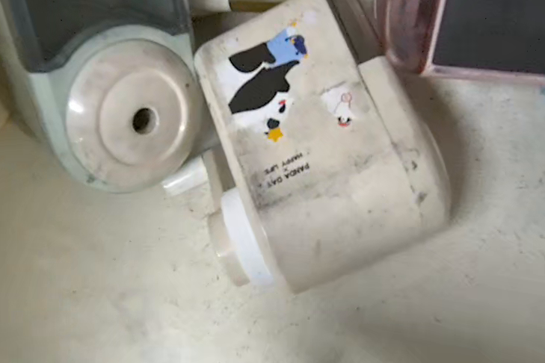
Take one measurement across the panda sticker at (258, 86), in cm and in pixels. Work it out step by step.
Physical size ≈ 2.8 cm
Endpoints: (247, 127), (274, 36)
Size in pixels = sqrt((274 - 247)^2 + (127 - 36)^2) = 95 px
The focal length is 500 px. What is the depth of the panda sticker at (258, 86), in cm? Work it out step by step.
Distance = focal length * physical size / size in pixels = 500 * 2.8 / 95 = 14.7 cm
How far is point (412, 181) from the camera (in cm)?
14.4
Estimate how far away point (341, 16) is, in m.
0.156
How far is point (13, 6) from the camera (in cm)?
13.4
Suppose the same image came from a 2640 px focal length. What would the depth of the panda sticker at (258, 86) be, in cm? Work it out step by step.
Distance = focal length * physical size / size in pixels = 2640 * 2.8 / 95 = 77.8 cm
